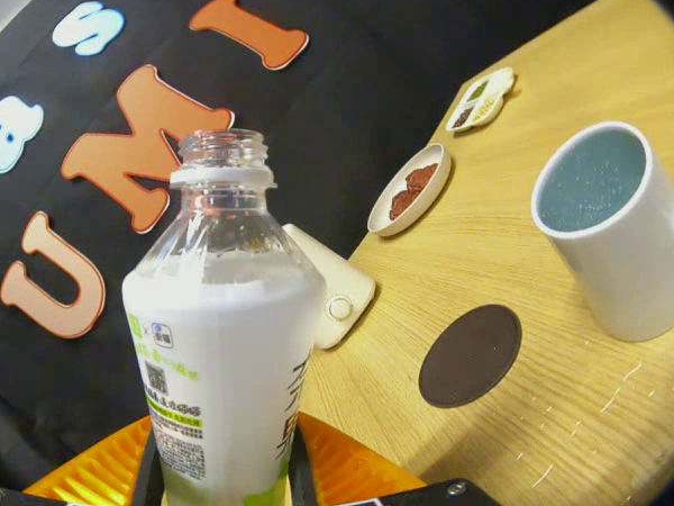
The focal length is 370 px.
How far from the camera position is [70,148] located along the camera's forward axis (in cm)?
62.0

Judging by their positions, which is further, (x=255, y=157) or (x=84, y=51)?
(x=84, y=51)

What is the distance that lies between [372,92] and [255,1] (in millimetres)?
395

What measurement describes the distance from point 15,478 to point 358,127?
1.211 metres

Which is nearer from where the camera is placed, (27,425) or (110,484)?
(110,484)

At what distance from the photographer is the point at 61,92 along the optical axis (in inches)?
24.29

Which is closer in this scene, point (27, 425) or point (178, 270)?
point (178, 270)

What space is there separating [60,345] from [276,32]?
97.7cm

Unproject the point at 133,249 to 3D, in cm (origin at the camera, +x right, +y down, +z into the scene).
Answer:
(-40.4, -1.1, 65.6)

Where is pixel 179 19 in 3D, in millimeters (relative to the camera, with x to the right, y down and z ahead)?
(-319, -651, 655)

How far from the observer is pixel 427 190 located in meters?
0.509

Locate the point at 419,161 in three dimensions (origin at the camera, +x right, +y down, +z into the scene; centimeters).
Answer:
(15.8, -18.6, 64.4)

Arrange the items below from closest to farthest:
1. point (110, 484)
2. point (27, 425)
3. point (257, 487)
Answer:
point (110, 484) < point (257, 487) < point (27, 425)

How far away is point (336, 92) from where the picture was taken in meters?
0.721

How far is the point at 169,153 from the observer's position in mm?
656

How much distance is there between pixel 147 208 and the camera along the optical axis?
2.140 ft

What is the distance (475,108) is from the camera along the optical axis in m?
0.580

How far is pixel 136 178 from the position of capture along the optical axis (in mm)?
647

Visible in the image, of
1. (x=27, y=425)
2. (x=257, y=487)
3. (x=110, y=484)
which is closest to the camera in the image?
(x=110, y=484)

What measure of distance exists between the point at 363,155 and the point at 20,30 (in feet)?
3.692

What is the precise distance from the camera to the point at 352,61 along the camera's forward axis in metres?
0.730

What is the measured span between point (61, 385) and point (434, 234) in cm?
86.8

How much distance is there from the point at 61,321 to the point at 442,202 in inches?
31.78
